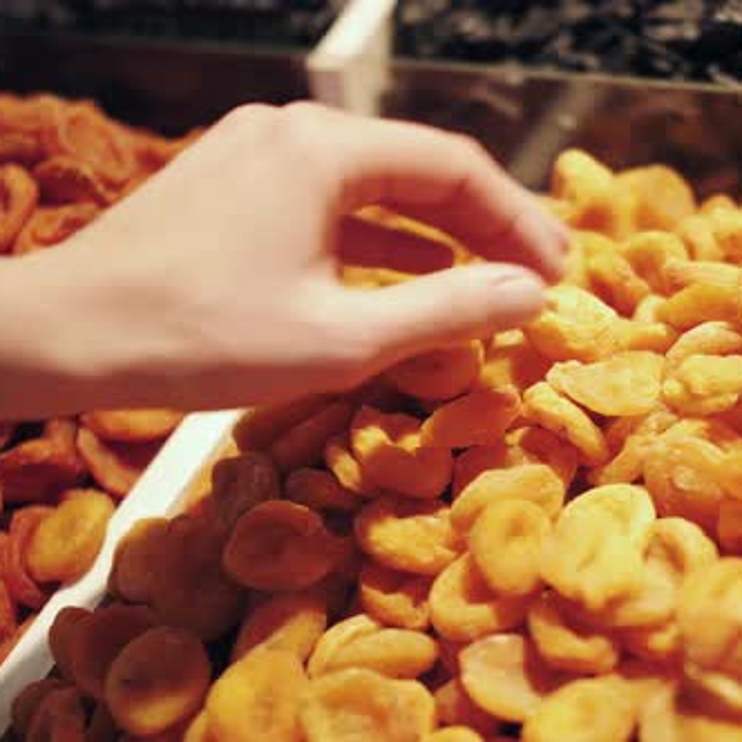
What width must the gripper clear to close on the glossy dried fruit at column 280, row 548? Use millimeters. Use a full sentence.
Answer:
A grasp on the glossy dried fruit at column 280, row 548 requires a jaw opening of about 33 millimeters.
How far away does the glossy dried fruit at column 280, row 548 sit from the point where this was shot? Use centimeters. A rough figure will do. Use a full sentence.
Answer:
The glossy dried fruit at column 280, row 548 is at a depth of 50 centimeters.
